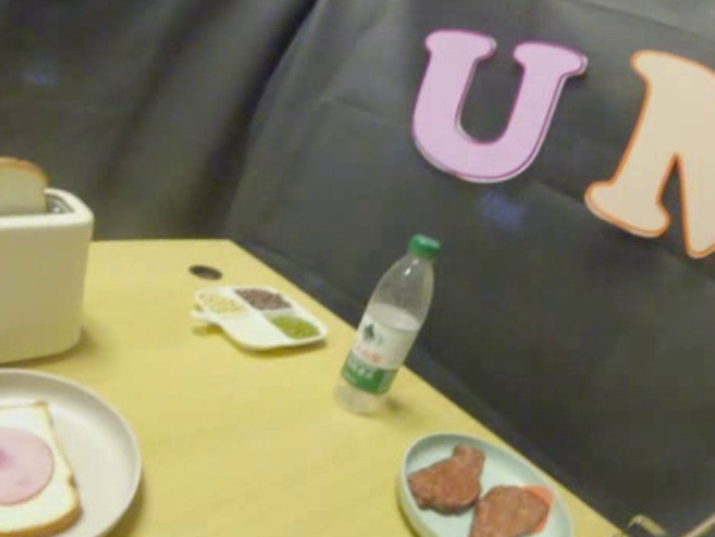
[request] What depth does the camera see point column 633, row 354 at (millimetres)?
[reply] About 597 millimetres.
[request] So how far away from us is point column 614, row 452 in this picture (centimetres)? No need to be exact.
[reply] About 59 centimetres.
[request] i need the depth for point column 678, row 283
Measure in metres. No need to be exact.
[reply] About 0.57 metres.
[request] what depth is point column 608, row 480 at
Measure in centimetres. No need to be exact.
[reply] About 59 centimetres.
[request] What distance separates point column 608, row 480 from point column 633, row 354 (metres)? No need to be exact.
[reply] About 0.21 metres.
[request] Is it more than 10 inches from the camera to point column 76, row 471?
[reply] Yes.
